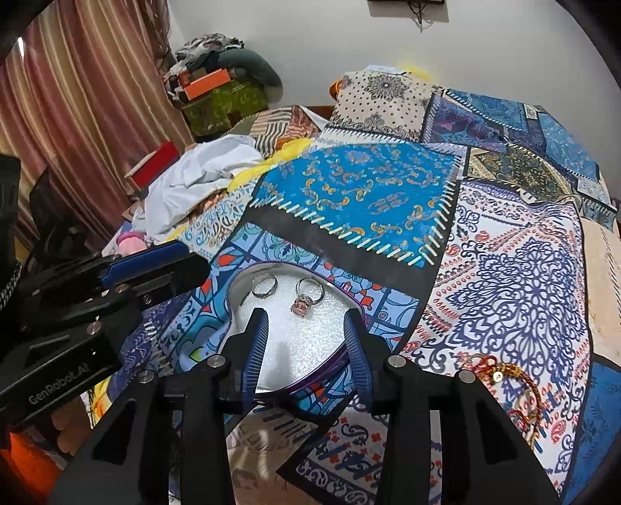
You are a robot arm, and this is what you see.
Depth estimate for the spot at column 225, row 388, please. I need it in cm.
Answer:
6.8
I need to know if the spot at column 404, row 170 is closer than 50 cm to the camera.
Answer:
Yes
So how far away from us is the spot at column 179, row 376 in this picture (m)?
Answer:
0.071
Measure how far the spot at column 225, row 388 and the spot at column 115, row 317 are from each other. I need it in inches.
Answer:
2.0
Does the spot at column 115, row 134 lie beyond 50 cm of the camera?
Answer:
Yes
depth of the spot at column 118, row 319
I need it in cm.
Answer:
6.9
